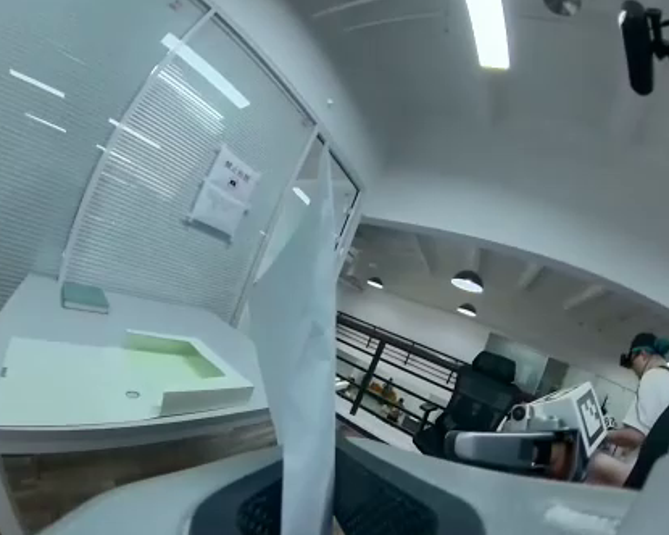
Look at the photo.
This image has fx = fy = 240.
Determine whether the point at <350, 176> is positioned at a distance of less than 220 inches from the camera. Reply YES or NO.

YES

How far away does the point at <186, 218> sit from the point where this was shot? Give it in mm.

1299 millimeters

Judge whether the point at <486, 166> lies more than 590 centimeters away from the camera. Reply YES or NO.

NO

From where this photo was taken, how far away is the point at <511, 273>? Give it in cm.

441.6 centimeters

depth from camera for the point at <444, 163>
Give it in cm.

262.8 centimeters

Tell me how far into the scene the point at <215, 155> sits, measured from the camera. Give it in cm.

136.6 centimeters

